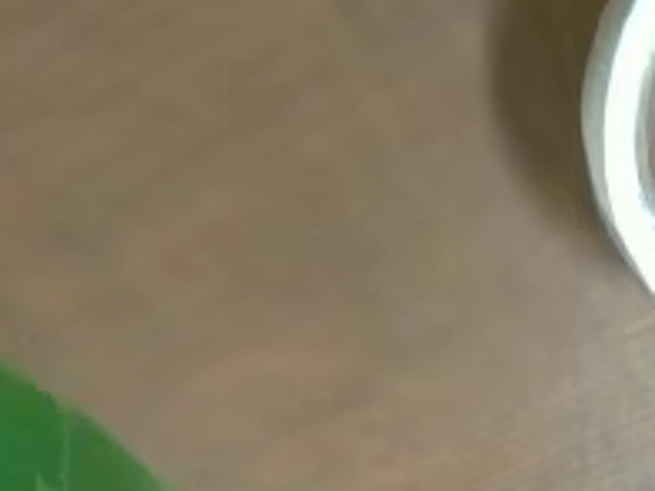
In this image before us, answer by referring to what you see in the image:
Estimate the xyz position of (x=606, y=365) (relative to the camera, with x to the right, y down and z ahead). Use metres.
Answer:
(0.058, 0.026, 0.230)

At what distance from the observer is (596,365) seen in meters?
0.230

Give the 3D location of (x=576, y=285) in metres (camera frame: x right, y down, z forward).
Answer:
(0.050, 0.009, 0.227)

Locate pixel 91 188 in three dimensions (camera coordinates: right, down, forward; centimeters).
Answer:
(-5.1, -1.2, 23.1)

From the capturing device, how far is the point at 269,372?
235 mm

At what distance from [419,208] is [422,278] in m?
0.015

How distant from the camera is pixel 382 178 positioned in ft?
0.741

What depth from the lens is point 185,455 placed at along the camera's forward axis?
9.47 inches

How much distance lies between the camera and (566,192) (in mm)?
224

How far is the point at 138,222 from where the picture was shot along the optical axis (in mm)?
231

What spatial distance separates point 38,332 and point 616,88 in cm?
13.0

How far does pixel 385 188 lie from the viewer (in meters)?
0.226

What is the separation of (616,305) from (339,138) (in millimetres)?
66

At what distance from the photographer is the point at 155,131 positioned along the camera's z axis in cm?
22.7

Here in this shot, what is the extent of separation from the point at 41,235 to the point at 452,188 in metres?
0.088

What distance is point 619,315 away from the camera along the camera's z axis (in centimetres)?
22.8
